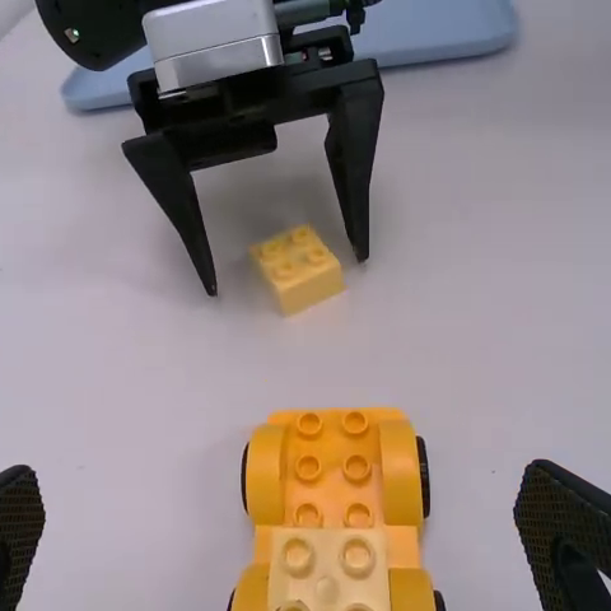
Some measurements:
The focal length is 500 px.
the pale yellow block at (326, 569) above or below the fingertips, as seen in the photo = below
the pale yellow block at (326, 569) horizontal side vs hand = right
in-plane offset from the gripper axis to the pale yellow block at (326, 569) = 1.2 cm to the right, 4.7 cm down
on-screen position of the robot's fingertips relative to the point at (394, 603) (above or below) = above
